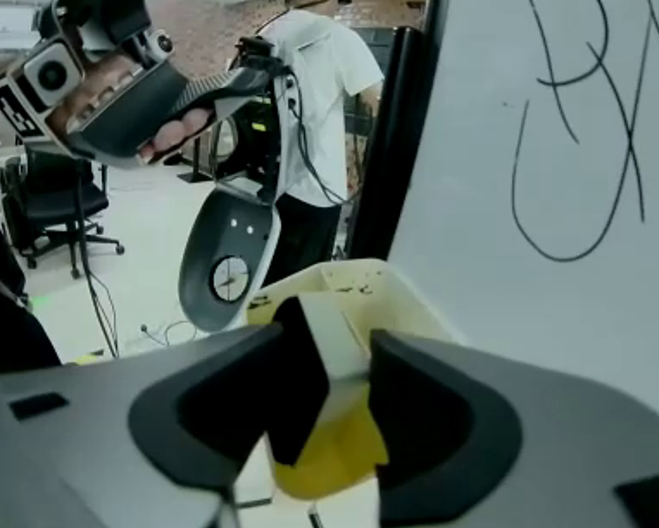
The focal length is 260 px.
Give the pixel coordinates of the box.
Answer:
(342, 285)

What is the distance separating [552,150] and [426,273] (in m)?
0.102

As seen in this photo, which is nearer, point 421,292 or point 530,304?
point 530,304

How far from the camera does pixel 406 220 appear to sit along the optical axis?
17.8 centimetres

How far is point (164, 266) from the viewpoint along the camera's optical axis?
179.6 centimetres

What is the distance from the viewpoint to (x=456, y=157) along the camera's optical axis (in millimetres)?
130

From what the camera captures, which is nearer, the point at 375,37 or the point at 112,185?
the point at 375,37

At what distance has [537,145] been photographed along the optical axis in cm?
8.7

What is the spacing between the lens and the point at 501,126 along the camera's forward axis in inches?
3.95

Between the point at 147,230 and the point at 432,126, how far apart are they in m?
2.566

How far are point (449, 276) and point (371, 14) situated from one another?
8.889ft

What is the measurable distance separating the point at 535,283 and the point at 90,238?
246.9cm

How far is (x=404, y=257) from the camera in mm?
184

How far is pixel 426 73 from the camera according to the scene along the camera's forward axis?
13.2cm

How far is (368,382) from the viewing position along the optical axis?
113 mm

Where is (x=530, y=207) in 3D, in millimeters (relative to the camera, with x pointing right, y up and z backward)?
(90, 20, -97)

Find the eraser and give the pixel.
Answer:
[338, 349]

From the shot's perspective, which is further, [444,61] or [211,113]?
[211,113]

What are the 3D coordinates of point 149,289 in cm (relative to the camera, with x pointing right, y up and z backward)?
(-122.7, -22.5, -161.5)
